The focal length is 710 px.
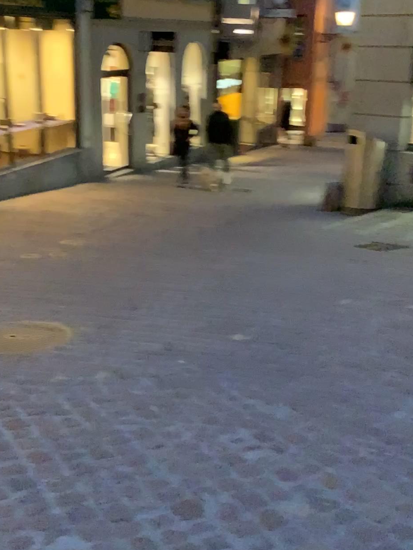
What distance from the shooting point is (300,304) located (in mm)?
4786

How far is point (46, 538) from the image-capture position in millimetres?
2145

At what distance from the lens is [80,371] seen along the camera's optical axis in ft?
11.5

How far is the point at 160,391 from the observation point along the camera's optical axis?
10.8 feet

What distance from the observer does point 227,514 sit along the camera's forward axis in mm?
2308

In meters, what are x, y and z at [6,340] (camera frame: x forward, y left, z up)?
(3.97, 1.13, -0.38)

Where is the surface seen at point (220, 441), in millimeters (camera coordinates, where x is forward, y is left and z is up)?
(2817, -54, -655)

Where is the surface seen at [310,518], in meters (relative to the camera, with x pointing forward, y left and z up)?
(2.31, -0.33, -0.78)

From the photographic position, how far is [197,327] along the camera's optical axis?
4.21 meters

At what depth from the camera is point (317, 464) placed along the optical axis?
8.73 ft

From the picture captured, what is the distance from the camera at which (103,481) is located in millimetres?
2482

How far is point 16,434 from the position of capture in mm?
2802
